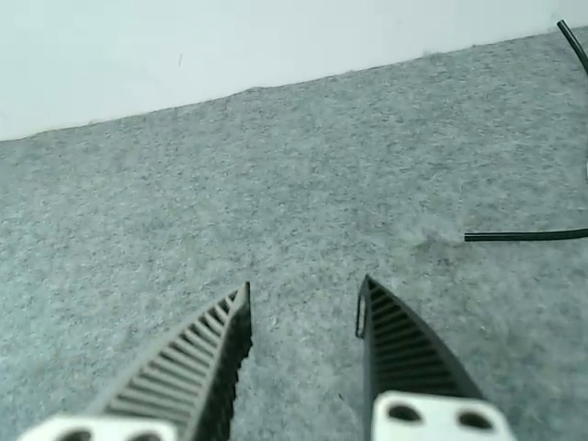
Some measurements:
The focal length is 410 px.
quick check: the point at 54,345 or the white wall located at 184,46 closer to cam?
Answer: The point at 54,345.
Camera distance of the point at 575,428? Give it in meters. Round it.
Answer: Roughly 0.18 m.
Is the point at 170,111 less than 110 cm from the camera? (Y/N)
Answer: Y
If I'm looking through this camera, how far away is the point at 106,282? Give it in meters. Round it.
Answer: About 0.30 m.
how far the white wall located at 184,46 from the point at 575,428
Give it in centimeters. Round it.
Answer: It comes to 43 cm.
